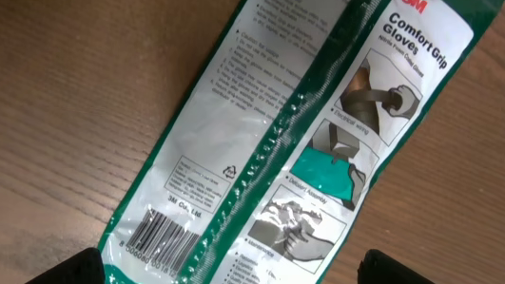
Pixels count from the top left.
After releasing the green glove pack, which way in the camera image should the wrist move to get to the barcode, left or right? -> left
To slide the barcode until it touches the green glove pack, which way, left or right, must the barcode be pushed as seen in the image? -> right
